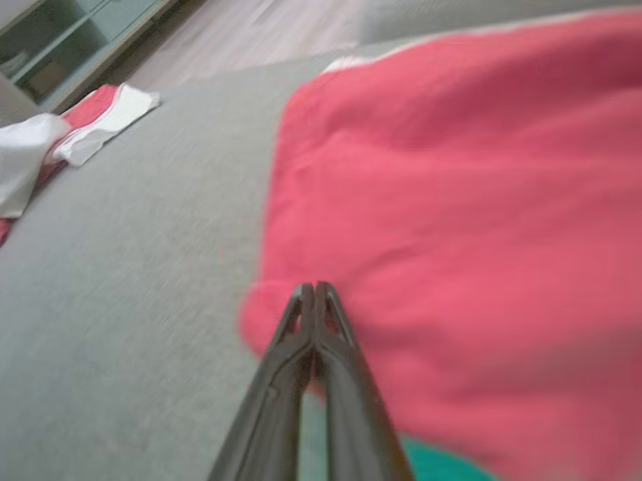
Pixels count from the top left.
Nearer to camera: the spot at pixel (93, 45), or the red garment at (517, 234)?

The red garment at (517, 234).

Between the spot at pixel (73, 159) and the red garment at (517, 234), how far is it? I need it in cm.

42.1 cm.

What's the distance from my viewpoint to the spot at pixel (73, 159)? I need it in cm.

34.9 cm.

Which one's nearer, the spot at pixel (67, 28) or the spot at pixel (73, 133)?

The spot at pixel (73, 133).

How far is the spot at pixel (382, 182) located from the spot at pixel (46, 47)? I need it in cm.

223.9 cm.

